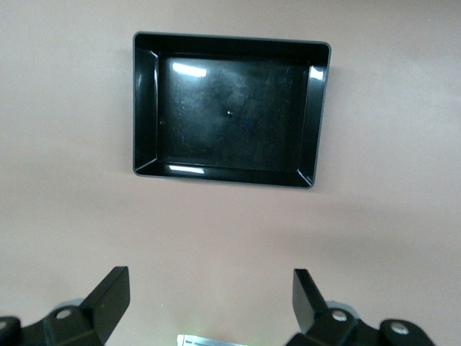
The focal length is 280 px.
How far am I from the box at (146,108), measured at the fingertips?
about 445 millimeters
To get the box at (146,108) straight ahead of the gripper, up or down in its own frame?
up
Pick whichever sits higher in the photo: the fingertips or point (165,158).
point (165,158)
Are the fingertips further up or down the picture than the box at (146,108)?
down
